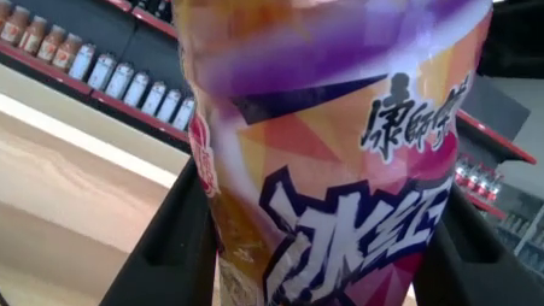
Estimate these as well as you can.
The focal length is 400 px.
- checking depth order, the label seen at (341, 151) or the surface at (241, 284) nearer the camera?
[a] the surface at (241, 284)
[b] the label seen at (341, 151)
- b
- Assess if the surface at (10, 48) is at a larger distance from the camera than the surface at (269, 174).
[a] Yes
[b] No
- a
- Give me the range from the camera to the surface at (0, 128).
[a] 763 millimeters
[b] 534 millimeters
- b
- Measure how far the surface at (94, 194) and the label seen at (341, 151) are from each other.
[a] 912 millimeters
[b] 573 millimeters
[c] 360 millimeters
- b
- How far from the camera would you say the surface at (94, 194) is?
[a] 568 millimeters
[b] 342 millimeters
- a
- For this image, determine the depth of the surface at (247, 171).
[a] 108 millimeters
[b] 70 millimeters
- b
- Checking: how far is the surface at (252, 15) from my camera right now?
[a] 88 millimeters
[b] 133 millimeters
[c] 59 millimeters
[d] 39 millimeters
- c
